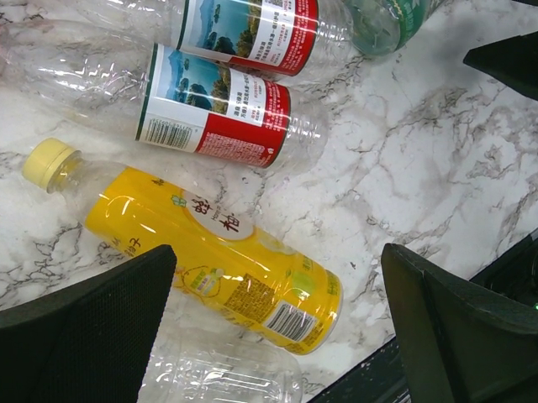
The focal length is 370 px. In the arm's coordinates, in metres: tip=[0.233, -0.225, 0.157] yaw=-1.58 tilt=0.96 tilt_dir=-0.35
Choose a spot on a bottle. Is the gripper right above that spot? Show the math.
Bottle: pixel (243, 273)
Going straight down, the gripper lands at: (220, 236)
Gap right in the picture ≈ 0.013 m
Gap up in the picture ≈ -0.023 m
Picture right, in the arm's axes = (cos(yaw), sin(yaw)) = (cos(-1.58), sin(-1.58)) = (-0.009, -1.000)
Picture up, in the arm's axes = (-sin(yaw), cos(yaw)) = (1.000, -0.009)
Move = gap right × picture right + gap up × picture up = 0.013 × (-0.009, -1.000) + (-0.023) × (1.000, -0.009) = (-0.023, -0.013) m
Goal = tip + move = (0.233, -0.225) + (-0.023, -0.013) = (0.210, -0.238) m
Length of the move = √((-0.023)² + (-0.013)²) = 0.026 m
Lined up (within 0.02 m)? 0.026 ≥ 0.02, so no
